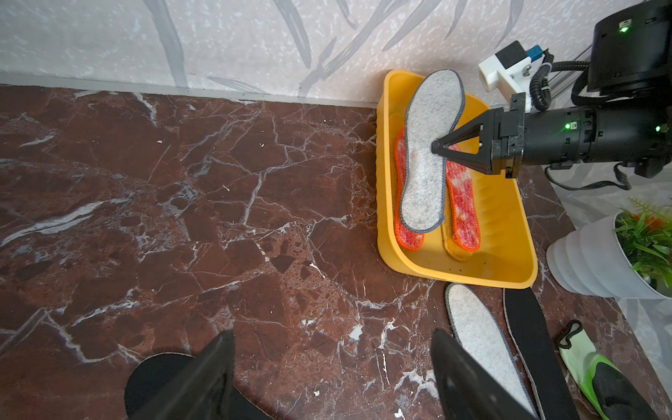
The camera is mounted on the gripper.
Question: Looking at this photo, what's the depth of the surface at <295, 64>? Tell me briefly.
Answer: The z-distance from the camera to the surface at <295, 64> is 0.408 meters.

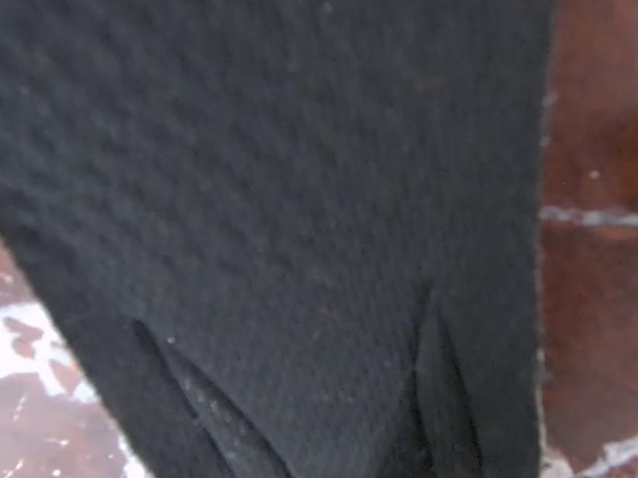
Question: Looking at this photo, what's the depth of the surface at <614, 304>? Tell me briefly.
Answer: The z-distance from the camera to the surface at <614, 304> is 0.062 meters.

